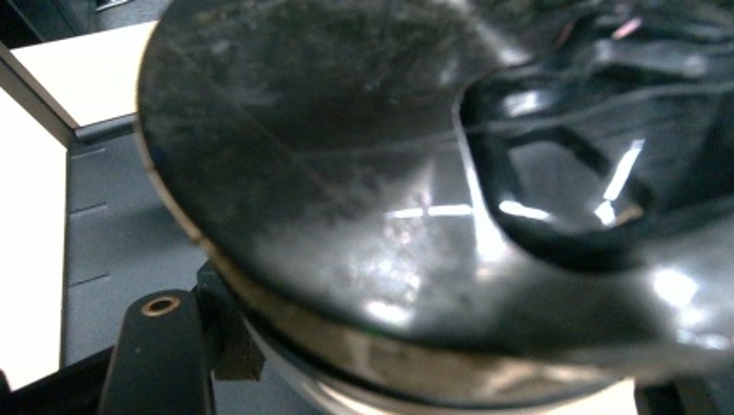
| depth reading for the point at (92, 187) | 16.3 cm |
| the point at (90, 63) vs the point at (16, 161) nearer | The point at (16, 161) |
| range to the point at (64, 132) | 18.5 cm |
| nearer item, the point at (90, 71) vs the point at (23, 353) | The point at (23, 353) |
| viewer distance to the point at (64, 59) | 22.4 cm |
